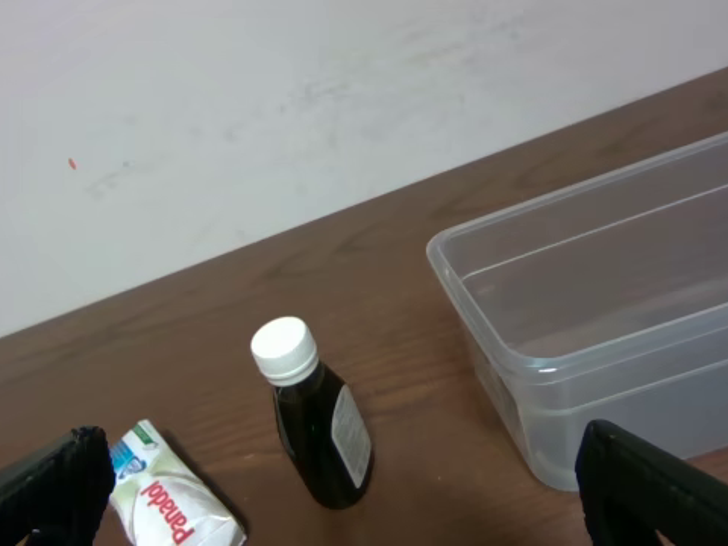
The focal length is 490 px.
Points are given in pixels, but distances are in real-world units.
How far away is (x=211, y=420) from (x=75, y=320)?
0.328 meters

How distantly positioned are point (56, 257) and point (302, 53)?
0.379 metres

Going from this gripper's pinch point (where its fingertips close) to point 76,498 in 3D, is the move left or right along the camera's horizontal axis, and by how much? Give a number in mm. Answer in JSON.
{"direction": "left", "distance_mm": 42}

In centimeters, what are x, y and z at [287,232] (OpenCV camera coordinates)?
(-9.7, -5.0, 61.5)

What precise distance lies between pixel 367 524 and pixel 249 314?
260 millimetres

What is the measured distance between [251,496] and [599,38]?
0.609m

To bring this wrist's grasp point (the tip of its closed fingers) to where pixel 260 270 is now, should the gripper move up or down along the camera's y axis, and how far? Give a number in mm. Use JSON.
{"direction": "up", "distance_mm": 36}

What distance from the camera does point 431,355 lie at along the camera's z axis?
364mm

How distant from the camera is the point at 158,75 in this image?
50.8 centimetres

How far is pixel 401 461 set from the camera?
0.295 meters

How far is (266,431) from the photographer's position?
34.6 centimetres

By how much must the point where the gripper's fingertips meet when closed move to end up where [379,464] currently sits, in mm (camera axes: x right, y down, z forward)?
(16, 82, 204)

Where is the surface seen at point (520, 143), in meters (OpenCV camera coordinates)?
(0.195, -0.163, 0.630)

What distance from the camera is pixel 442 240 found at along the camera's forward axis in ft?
0.989

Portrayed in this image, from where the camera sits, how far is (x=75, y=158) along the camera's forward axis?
1.732ft

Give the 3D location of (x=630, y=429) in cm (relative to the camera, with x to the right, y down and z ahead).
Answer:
(12.1, 7.2, 23.1)

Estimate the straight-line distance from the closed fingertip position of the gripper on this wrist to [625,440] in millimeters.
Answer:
52

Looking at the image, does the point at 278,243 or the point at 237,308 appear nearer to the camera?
the point at 237,308

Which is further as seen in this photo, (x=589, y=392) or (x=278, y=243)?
(x=278, y=243)

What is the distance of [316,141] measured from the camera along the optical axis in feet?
1.883

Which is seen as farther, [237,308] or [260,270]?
[260,270]

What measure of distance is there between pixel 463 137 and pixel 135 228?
41.2 centimetres

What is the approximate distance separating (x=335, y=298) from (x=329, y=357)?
8.2cm

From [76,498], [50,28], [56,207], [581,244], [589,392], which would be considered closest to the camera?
[76,498]

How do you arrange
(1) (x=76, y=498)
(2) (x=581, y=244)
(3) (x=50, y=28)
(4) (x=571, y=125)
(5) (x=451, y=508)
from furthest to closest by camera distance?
(4) (x=571, y=125)
(3) (x=50, y=28)
(2) (x=581, y=244)
(5) (x=451, y=508)
(1) (x=76, y=498)

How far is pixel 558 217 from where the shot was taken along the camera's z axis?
0.311 metres

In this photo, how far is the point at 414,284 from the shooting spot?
1.465 ft
